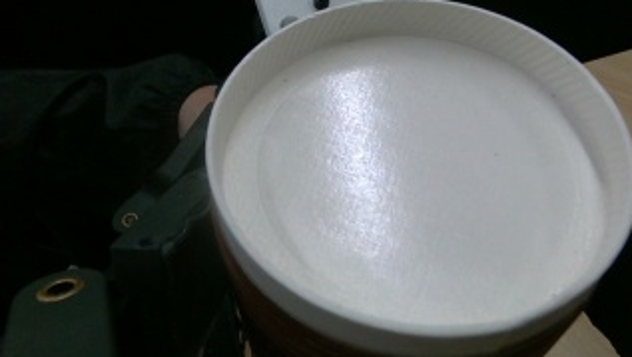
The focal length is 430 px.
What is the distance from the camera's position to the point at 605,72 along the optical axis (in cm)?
47.5

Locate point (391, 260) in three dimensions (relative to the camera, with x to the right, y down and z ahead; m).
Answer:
(0.012, 0.013, 0.068)

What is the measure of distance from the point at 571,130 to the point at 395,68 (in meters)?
0.037

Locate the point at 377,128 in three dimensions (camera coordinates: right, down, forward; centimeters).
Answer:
(1.2, -1.0, 8.2)

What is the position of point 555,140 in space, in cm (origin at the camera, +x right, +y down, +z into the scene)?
(4.6, -0.7, 7.9)

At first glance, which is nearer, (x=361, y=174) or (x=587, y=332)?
(x=361, y=174)

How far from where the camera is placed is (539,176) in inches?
2.97

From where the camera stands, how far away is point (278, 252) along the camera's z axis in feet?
0.226

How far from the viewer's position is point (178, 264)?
7.3 centimetres

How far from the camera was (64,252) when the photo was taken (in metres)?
0.394

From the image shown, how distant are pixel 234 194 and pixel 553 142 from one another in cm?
6.0

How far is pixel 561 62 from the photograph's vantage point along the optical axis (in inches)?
3.17

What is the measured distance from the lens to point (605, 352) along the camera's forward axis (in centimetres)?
22.2

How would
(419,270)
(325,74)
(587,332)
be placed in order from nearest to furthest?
(419,270) < (325,74) < (587,332)

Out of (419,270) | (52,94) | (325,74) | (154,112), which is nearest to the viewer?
(419,270)

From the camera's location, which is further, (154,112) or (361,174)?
(154,112)

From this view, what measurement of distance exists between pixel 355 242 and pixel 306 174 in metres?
0.016

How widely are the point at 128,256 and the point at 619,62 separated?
0.593 m

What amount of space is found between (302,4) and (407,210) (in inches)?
2.93

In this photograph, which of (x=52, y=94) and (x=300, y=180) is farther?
(x=52, y=94)

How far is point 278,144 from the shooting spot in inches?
3.18

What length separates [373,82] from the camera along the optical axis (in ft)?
0.289
